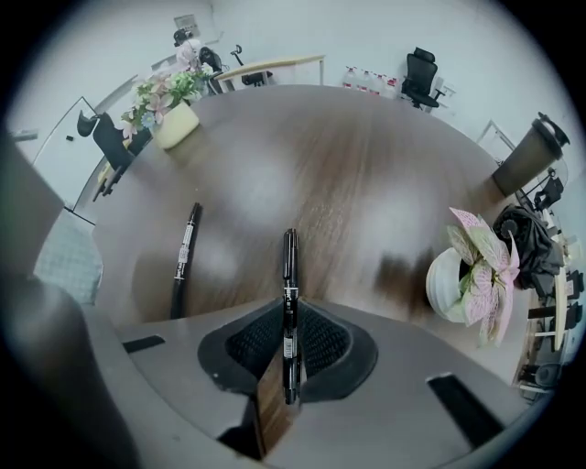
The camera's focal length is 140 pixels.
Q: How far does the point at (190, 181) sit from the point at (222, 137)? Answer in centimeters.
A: Roughly 13.2 cm.
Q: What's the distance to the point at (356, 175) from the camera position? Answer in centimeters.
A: 18.4 cm.
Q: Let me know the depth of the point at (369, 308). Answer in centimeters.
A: It's roughly 13.6 cm from the lens.
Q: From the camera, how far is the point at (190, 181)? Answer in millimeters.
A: About 233 mm.
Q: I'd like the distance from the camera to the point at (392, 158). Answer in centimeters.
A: 18.7 cm from the camera.
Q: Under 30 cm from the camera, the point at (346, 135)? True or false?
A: True
